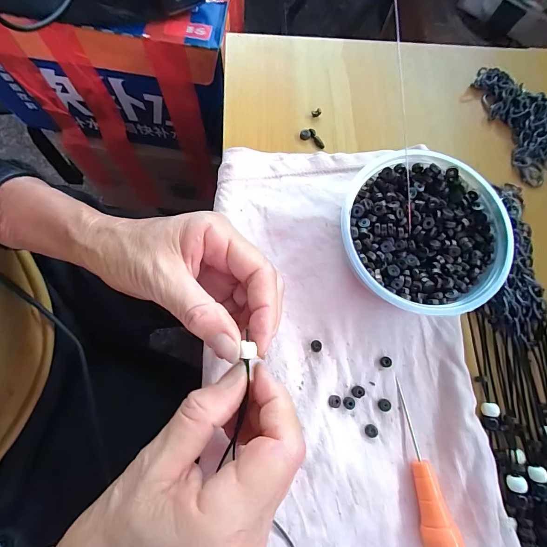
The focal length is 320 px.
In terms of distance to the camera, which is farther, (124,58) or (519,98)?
(124,58)

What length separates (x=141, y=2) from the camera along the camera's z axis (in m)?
0.347

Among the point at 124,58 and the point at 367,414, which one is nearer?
the point at 367,414

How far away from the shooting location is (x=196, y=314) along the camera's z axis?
6.29 inches

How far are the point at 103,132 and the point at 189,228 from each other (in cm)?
44.3

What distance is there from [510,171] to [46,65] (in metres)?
0.531

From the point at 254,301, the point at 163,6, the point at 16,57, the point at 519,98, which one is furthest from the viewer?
the point at 16,57

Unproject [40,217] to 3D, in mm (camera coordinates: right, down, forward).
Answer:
(-153, -36, 207)

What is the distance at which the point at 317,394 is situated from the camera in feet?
0.694

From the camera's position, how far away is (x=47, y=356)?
0.301 metres

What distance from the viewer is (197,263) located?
7.11 inches

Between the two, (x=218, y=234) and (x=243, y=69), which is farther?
(x=243, y=69)

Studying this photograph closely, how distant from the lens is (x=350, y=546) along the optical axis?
19.1 centimetres

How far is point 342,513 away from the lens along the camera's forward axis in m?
0.195

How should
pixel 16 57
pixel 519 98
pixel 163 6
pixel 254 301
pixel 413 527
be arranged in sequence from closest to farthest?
pixel 254 301 < pixel 413 527 < pixel 519 98 < pixel 163 6 < pixel 16 57

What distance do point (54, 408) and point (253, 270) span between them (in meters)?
0.312

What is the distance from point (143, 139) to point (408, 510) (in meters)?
0.569

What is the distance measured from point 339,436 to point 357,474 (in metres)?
0.024

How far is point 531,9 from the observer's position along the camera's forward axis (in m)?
0.459

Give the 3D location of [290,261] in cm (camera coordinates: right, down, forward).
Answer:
(1.3, -0.9, 23.5)

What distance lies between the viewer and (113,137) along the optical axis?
1.677 ft

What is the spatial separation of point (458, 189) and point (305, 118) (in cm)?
13.9

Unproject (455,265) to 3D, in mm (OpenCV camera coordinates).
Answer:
(120, -5, 208)
